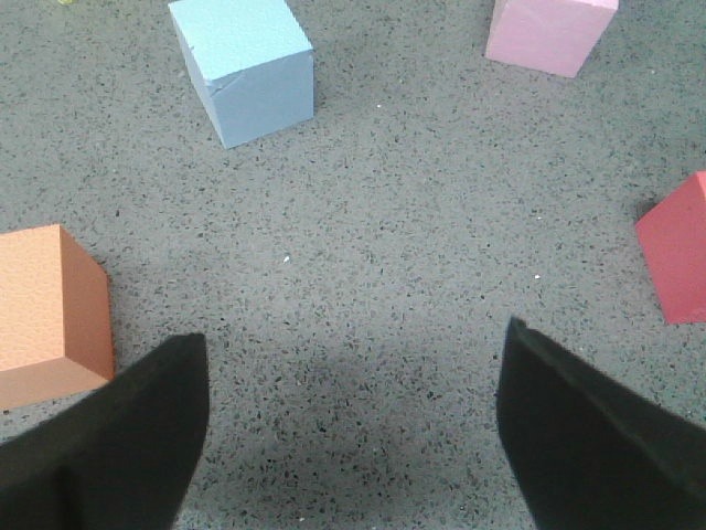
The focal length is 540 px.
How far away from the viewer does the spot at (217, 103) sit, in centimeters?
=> 29.3 centimeters or so.
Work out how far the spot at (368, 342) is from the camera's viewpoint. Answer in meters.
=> Around 0.285 meters.
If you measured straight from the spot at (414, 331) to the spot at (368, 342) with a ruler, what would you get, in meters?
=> It comes to 0.025 meters.
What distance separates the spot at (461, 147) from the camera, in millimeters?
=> 343 millimeters or so.
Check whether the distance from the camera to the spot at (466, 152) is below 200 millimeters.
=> No
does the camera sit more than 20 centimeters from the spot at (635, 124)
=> Yes
